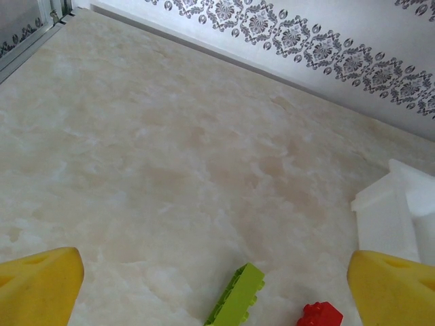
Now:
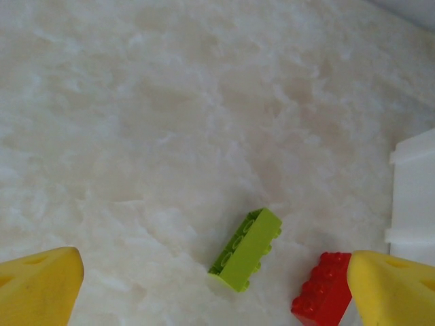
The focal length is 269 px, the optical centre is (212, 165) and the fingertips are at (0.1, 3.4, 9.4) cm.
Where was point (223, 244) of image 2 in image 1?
[216, 300]
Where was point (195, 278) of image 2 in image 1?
out of view
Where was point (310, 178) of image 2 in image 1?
[288, 238]
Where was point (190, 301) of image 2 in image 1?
out of view
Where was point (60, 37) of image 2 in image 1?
[83, 132]
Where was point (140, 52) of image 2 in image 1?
[144, 142]
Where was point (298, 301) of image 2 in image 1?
out of view
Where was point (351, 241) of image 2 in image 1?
[330, 294]
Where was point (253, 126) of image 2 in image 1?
[236, 196]
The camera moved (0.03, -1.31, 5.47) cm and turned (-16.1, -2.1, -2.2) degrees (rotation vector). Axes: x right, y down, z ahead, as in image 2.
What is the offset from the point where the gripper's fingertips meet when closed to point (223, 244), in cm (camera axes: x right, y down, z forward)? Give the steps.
Match in image 1: (216, 300)
Lens distortion: small
With the camera's turn undone = (216, 300) rotated by (16.1, 2.1, 2.2) degrees = (222, 215)
Shift in y = 215 − 244 = -29 px
Pixels from centre = 215 − 165 = 50 px
Depth = (focal length × move down − pixels from centre × move ahead) / shift = (269 × (-1.31) − 50 × 5.47) / (-29) = (-352.39 − 273.5) / (-29) = -625.89 / (-29) = 21.6 cm
Right of the camera = (x − centre x) × depth / focal length = (223 − 212) × 21.6 / 269 = 0.9 cm
Down from the camera = (y − centre y) × depth / focal length = (244 − 165) × 21.6 / 269 = 6.3 cm
Offset = (right, down, depth) − fingertips = (0.9, 6.3, 21.6) − (0.1, 3.4, 9.4) = (0.8, 2.9, 12.2) cm
Between the fingers? no
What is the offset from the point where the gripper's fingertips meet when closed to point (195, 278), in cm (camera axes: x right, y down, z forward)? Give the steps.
Match in image 1: out of view, so can't triangulate
Depth ≈ 21.0 cm
Right of the camera = (x − centre x) × depth / focal length = (195 − 212) × 21.0 / 269 = -1.3 cm
Down from the camera = (y − centre y) × depth / focal length = (278 − 165) × 21.0 / 269 = 8.8 cm
Offset = (right, down, depth) − fingertips = (-1.3, 8.8, 21.0) − (0.1, 3.4, 9.4) = (-1.4, 5.4, 11.6) cm
Between the fingers? no
